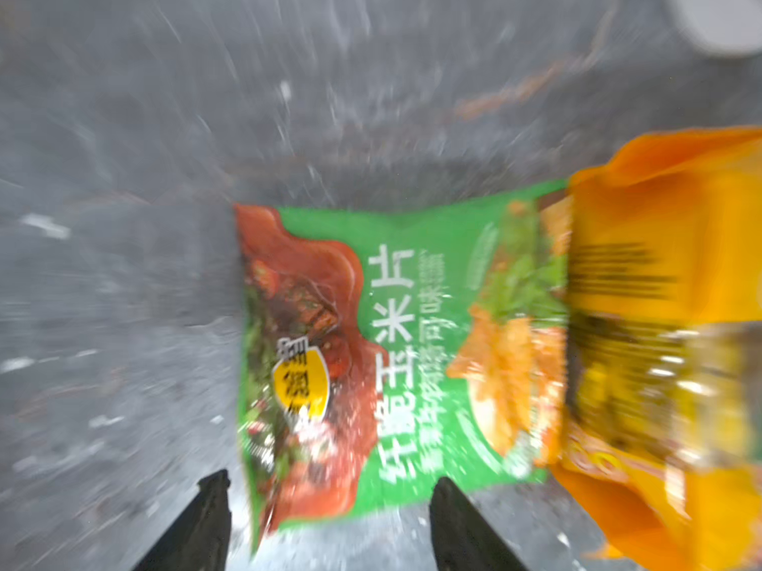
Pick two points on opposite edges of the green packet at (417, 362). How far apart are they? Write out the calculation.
Actual size ≈ 12.9 cm
Edge pixels: (242, 376), (563, 352)
Apparent size = √((563 - 242)² + (376 - 352)²) = 322 px
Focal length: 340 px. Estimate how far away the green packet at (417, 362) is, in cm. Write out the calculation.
Distance from the camera = focal length × actual size / apparent size = 340 × 12.9 / 322 = 13.6 cm
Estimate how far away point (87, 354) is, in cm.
13.9
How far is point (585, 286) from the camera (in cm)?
13.8
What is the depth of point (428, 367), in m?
0.130
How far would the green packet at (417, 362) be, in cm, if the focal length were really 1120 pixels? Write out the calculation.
Distance from the camera = focal length × actual size / apparent size = 1120 × 12.9 / 322 = 44.9 cm
